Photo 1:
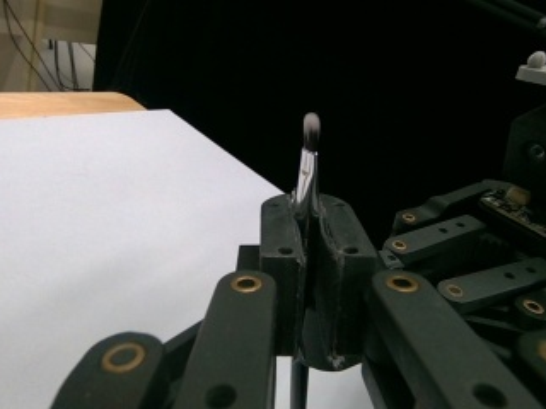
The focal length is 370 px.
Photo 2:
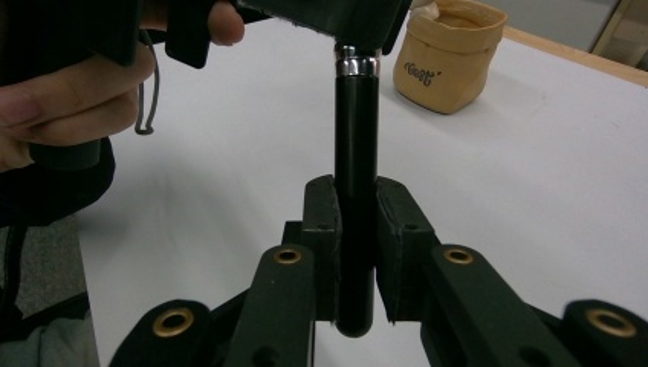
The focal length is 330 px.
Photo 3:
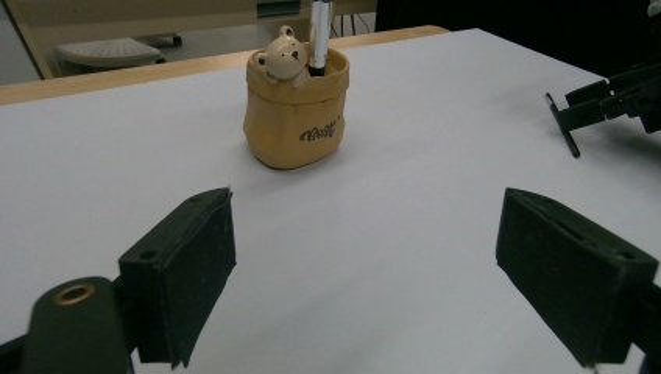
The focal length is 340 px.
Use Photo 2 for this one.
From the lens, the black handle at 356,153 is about 8.2 cm away.
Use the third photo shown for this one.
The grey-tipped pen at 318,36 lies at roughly 22.0 cm from the camera.
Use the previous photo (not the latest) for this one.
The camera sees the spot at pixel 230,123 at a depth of 30.1 cm.
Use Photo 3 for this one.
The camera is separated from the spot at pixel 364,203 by 25.9 cm.
